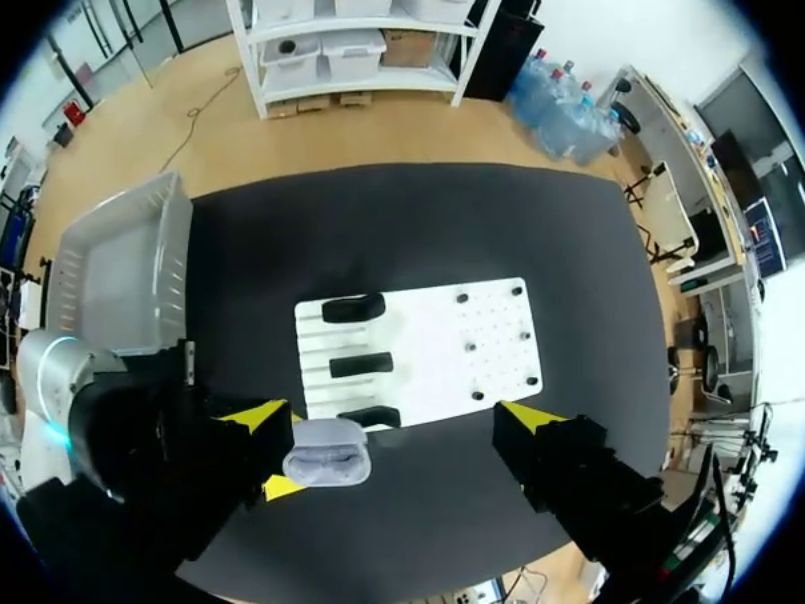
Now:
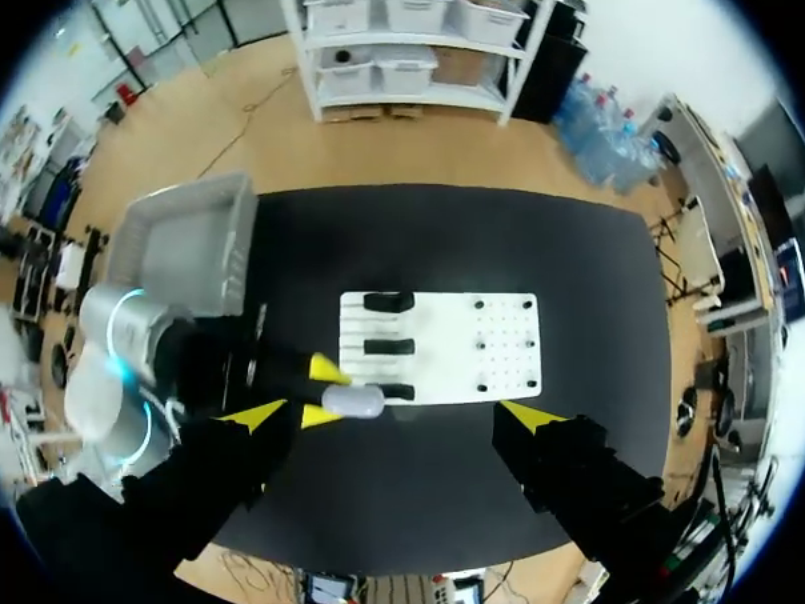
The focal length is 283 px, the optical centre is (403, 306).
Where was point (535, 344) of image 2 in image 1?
[530, 336]
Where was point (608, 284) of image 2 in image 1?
[596, 260]
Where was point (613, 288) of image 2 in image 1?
[602, 263]
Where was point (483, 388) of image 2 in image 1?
[478, 396]
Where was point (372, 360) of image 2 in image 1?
[342, 383]
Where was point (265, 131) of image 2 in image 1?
[210, 134]
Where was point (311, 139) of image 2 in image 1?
[256, 137]
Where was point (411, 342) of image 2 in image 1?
[387, 355]
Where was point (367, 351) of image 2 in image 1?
[334, 373]
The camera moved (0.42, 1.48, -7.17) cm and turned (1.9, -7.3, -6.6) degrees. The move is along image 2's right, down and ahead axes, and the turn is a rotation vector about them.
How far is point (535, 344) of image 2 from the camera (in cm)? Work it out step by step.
Match in image 1: (530, 336)
Lens distortion: too large to triangulate
Depth by eye: about 39.1 cm
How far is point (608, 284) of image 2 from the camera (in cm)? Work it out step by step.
Match in image 1: (596, 260)
Lens distortion: too large to triangulate
Depth by eye: about 42.9 cm
